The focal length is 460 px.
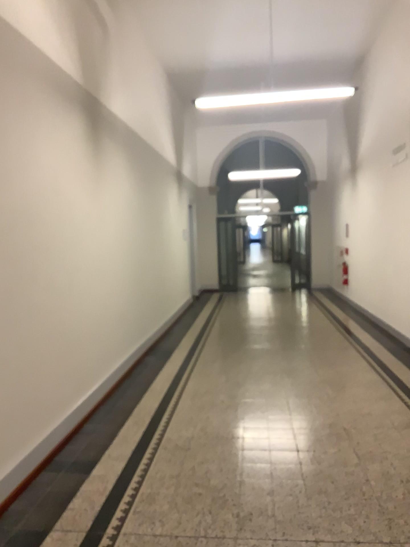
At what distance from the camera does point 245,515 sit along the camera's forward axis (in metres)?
2.55

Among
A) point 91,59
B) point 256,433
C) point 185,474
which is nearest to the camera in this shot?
point 185,474

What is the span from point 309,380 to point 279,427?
1.22 meters

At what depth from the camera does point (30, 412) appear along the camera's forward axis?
3043 millimetres

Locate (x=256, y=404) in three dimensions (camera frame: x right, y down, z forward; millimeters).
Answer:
(477, 1247, 4188)

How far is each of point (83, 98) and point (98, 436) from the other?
2979 mm

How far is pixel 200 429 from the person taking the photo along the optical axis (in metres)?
3.68

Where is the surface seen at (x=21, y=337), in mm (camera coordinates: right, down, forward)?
(-1190, 456, 2982)

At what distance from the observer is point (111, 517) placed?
2559 millimetres

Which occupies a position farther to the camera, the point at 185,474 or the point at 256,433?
the point at 256,433

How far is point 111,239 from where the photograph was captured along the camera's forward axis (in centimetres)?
493

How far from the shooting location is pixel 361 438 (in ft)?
11.3

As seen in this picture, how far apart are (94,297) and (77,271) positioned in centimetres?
50

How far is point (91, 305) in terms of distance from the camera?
14.1ft

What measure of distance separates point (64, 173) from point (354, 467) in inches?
121

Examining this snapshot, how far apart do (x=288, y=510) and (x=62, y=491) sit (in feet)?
4.50

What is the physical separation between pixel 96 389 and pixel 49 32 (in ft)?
10.1

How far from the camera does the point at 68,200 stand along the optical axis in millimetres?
3814

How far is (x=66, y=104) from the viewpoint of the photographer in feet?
12.6

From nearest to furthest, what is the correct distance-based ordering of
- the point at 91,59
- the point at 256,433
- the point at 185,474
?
the point at 185,474, the point at 256,433, the point at 91,59

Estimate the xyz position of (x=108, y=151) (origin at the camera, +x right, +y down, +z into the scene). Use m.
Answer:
(-1.01, -1.23, 4.88)
